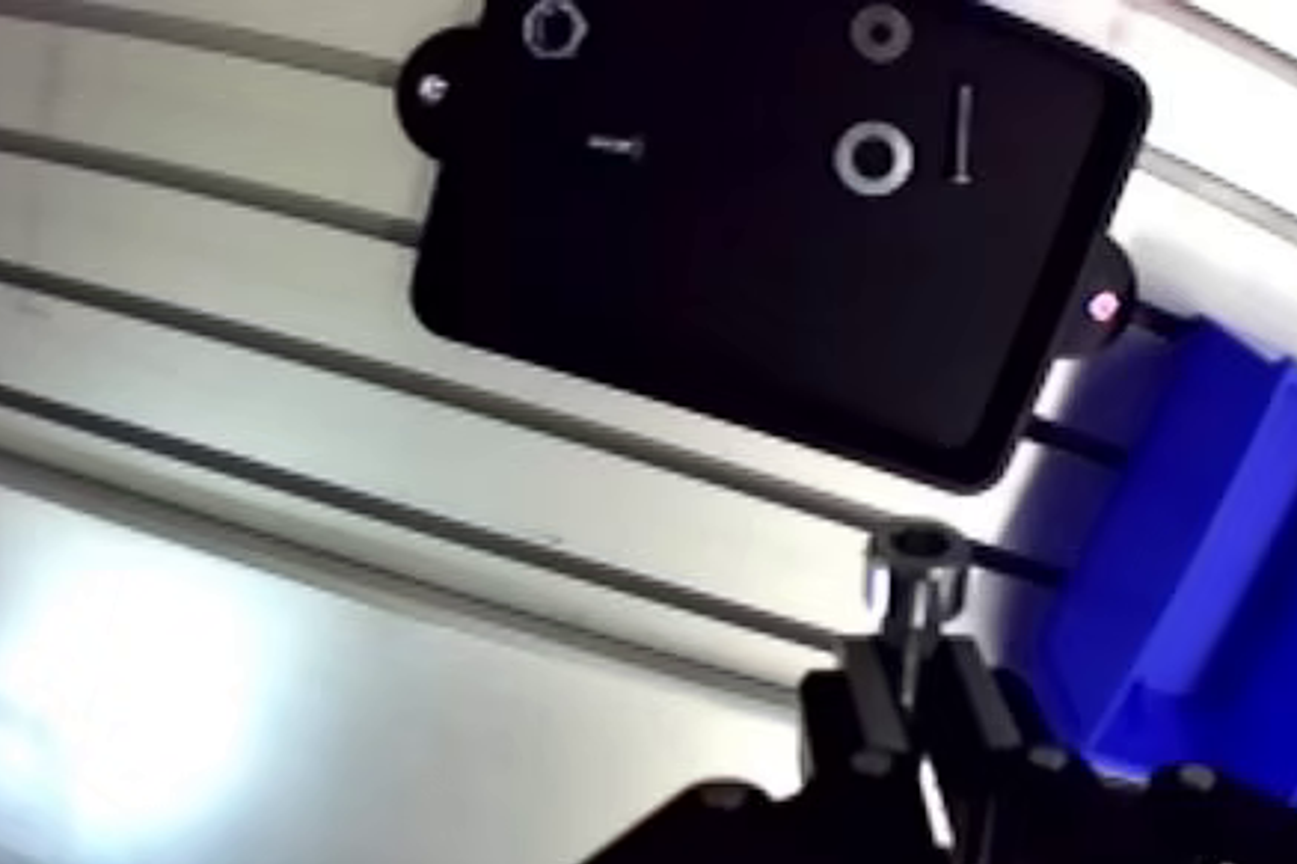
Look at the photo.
Confirm or deny: the washer is wider than 0.009 metres. Yes or no?

Yes

Give me the depth of the washer. Round it.

~0.33 metres

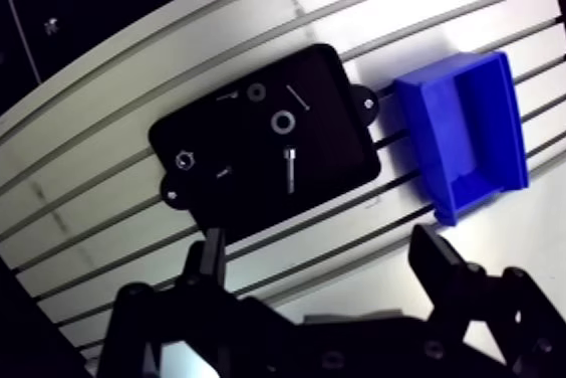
Give me the depth of the blue bin. Round it.

~0.38 metres

